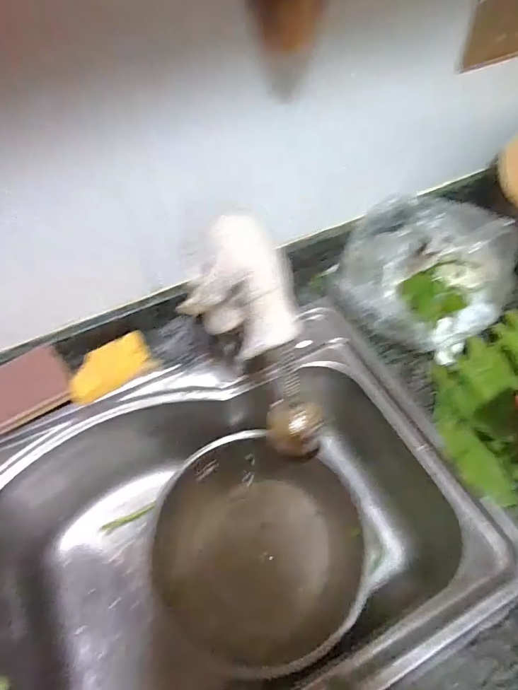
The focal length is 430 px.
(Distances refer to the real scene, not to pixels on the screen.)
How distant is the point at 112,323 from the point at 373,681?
0.492 meters

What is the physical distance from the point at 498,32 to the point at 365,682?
0.743 m

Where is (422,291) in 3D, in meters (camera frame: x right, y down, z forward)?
(0.230, -0.075, 0.612)

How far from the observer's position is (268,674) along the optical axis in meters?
0.449

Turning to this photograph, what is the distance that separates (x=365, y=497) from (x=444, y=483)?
0.161 metres

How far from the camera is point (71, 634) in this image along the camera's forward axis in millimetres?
564

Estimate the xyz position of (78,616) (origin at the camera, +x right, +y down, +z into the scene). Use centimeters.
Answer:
(-24.0, 36.3, 58.0)

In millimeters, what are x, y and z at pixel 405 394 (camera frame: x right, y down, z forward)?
(191, 64, 566)

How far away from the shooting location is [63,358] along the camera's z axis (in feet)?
1.887

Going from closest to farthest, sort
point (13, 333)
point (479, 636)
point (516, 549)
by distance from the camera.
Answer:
point (479, 636), point (516, 549), point (13, 333)

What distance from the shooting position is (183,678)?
532mm

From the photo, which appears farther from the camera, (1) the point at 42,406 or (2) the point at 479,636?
(1) the point at 42,406

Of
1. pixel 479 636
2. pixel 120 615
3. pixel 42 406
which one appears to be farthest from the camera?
pixel 120 615

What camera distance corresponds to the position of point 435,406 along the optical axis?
0.538m

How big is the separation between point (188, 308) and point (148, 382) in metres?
0.270

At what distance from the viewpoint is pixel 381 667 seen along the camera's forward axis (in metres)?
0.388

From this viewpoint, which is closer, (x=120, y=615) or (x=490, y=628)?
(x=490, y=628)

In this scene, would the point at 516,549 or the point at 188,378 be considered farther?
the point at 188,378

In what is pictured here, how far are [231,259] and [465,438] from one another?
0.356m

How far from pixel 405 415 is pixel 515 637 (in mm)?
242

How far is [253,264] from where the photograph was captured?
32.4 centimetres

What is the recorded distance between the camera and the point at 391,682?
0.379 meters

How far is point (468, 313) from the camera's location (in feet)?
1.864
